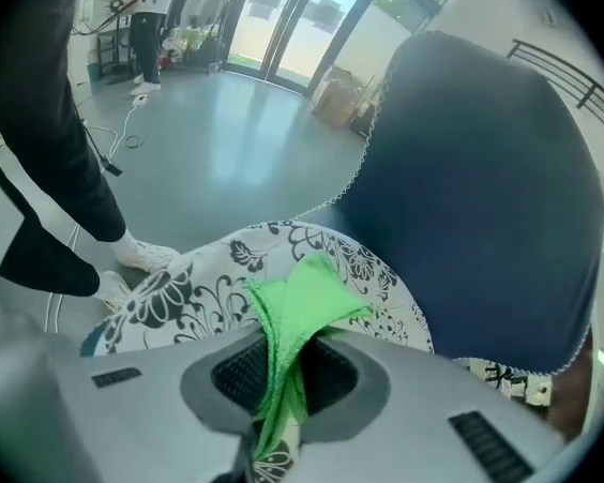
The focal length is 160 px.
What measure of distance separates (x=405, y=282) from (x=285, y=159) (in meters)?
1.043

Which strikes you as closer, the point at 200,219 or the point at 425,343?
the point at 425,343

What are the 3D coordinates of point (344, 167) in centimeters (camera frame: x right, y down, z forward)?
(38.4, -66.0, 136.1)

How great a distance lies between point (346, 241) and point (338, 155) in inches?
60.06

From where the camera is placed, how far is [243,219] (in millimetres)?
653

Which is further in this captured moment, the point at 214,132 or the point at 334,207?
the point at 214,132

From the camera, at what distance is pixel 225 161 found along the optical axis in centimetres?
76.8

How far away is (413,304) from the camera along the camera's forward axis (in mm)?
205

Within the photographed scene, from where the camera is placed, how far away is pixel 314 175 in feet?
3.512

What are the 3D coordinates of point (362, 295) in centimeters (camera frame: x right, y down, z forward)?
(7.1, 6.2, 17.8)

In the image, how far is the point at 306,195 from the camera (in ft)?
3.024

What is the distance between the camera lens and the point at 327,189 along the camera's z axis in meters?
1.058

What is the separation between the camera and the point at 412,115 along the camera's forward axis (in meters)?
0.127

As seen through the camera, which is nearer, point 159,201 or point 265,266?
point 265,266

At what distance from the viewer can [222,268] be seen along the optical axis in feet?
0.415

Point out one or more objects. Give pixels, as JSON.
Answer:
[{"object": "seat", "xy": [186, 282]}, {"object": "cloth", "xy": [306, 292]}, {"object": "backrest", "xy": [481, 186]}]

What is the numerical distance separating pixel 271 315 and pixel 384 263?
0.184m

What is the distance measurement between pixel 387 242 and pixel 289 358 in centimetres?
18.7
